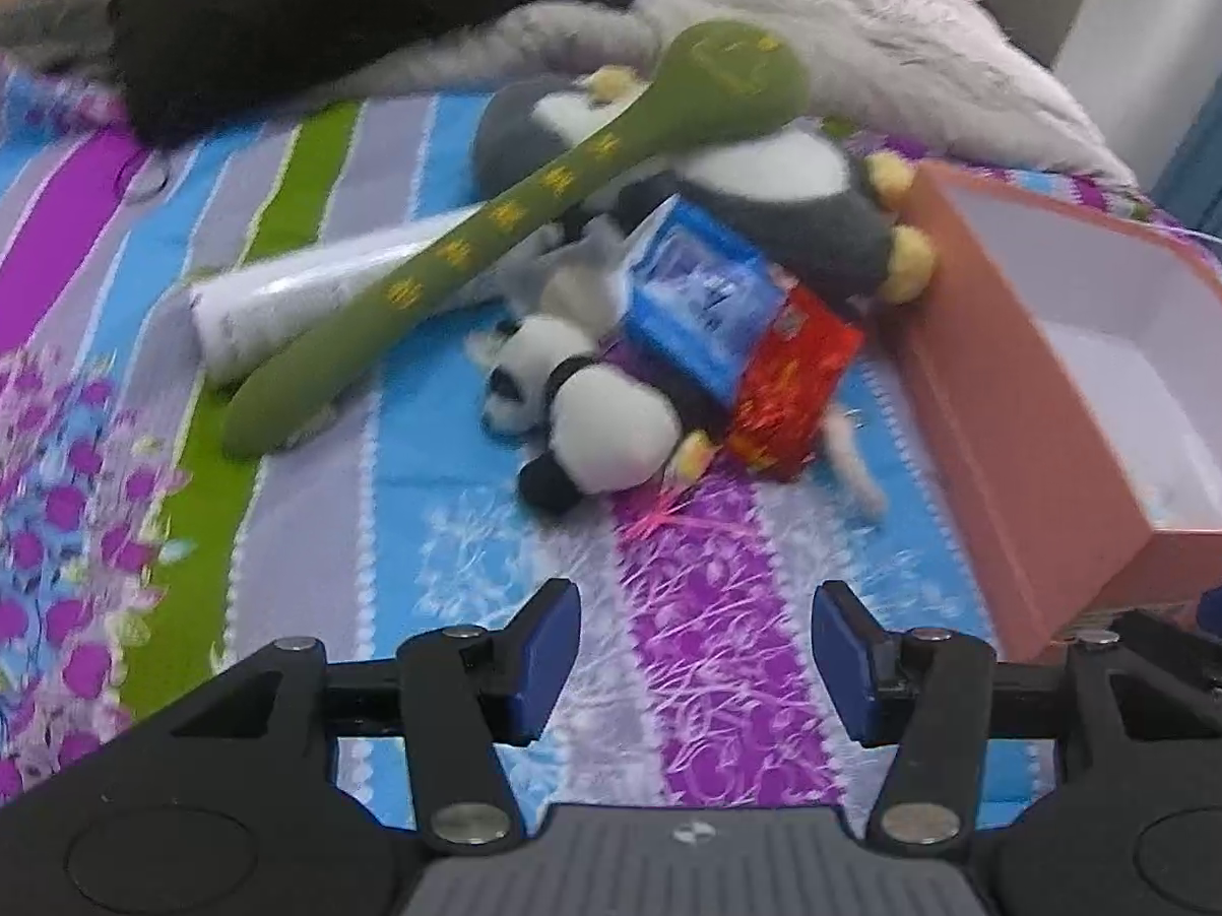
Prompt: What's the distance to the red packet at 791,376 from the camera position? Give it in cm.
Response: 41.7 cm

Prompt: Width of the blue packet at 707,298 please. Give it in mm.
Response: 84 mm

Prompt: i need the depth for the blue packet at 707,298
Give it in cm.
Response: 41.5 cm

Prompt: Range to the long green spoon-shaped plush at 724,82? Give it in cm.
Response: 45.8 cm

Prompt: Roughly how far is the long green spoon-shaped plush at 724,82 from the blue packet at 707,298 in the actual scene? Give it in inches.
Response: 6.2 in

